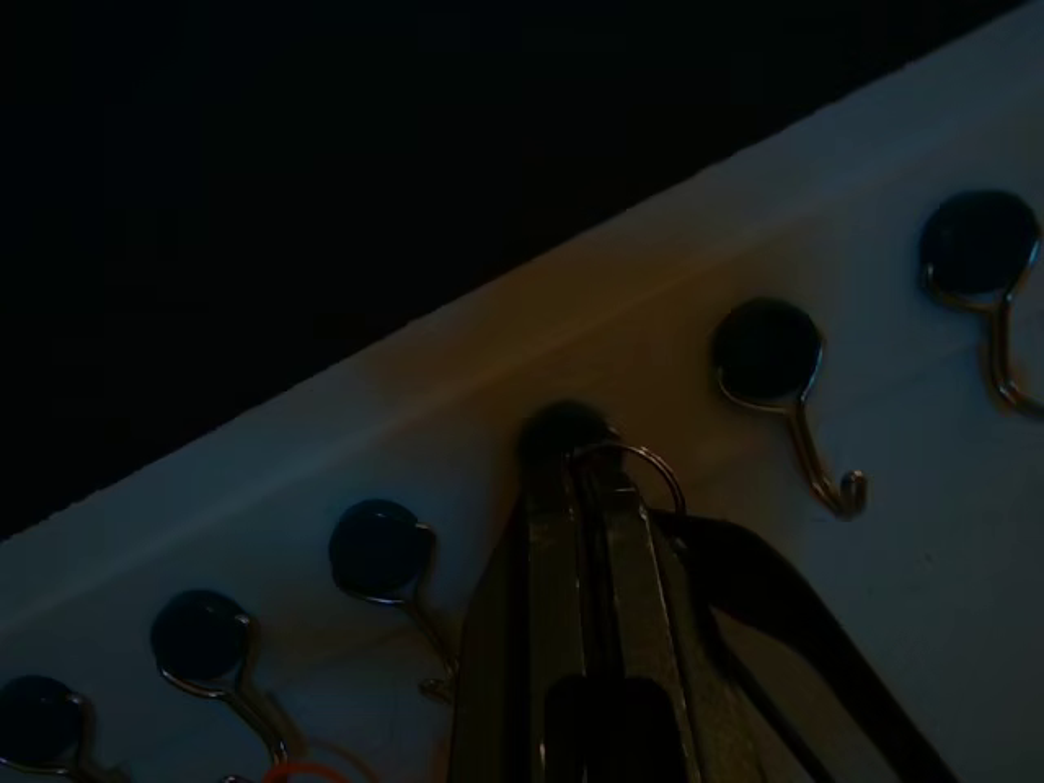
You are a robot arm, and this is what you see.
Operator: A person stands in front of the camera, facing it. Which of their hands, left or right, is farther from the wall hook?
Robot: Right
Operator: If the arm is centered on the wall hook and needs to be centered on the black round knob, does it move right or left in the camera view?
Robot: Left
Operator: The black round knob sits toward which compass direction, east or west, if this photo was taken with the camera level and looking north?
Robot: West
